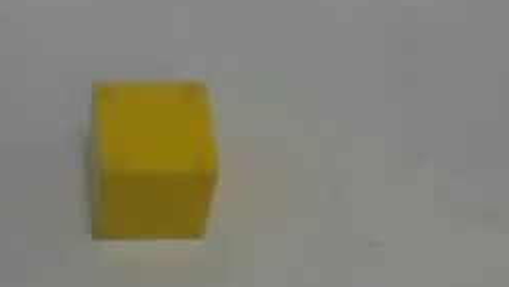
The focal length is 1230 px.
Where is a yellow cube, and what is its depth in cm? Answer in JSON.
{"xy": [153, 161], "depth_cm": 41.1}
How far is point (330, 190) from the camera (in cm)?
46.4
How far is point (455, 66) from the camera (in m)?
0.51
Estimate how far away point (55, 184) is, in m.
0.46
